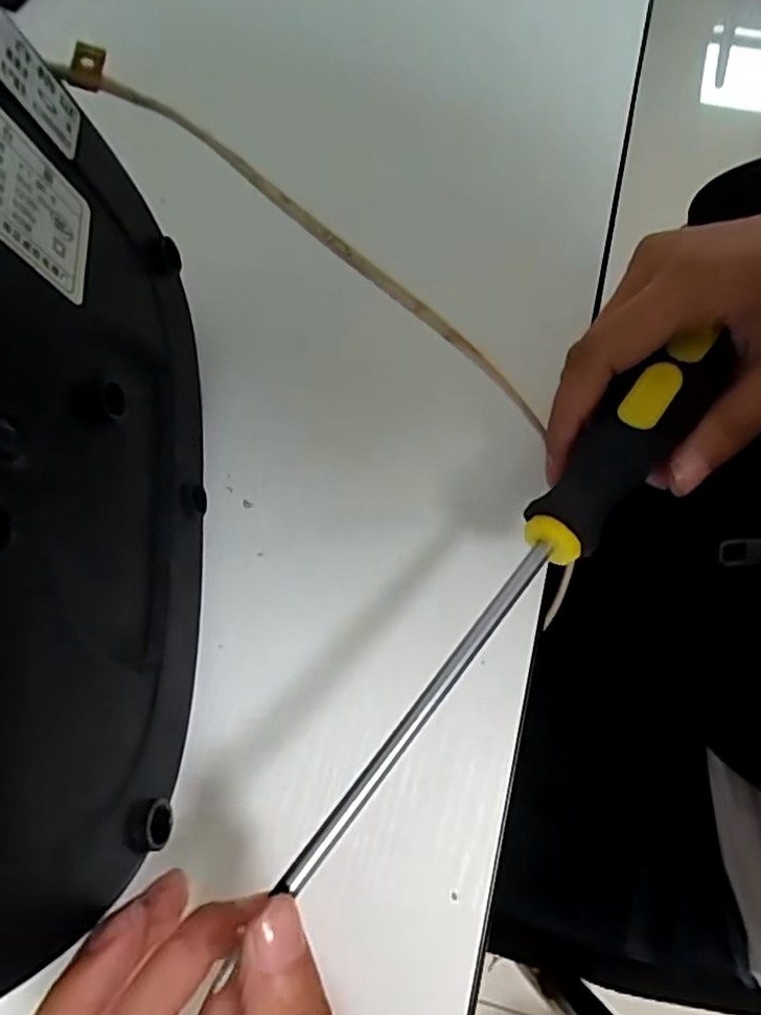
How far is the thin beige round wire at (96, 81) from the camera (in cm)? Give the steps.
Opposite edges: (84, 43), (567, 590)
Real span: about 23.3 cm
Apparent span = sqrt((567 - 84)^2 + (590 - 43)^2) = 730 px
Focal length: about 680 px
Depth = focal length * real span / apparent span = 680 * 23.3 / 730 = 21.7 cm
